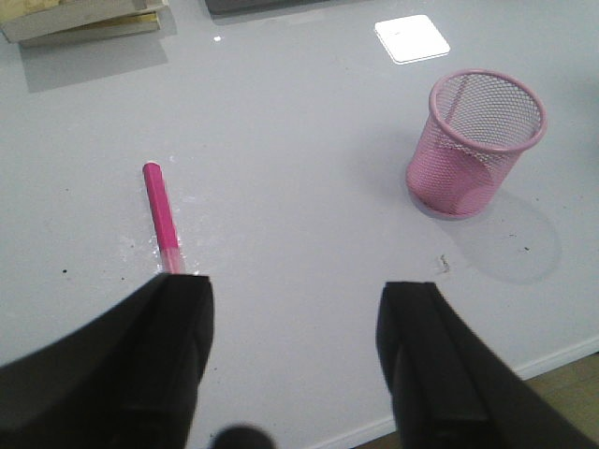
sensor-to-spot at (x=107, y=427) distance - 7.6 cm
distance camera to the spot at (x=474, y=414) - 7.3 cm
camera range to the spot at (x=334, y=403) - 32.4 cm
the spot at (x=531, y=128) or the spot at (x=134, y=189) in front - the spot at (x=531, y=128)
measured depth of the spot at (x=231, y=279) - 37.3 cm
the spot at (x=107, y=427) → the spot at (x=474, y=414) length - 5.9 cm
the spot at (x=88, y=78) z distance from camera - 50.0 cm
real distance the spot at (x=134, y=189) to the spot at (x=531, y=128) - 33.8 cm
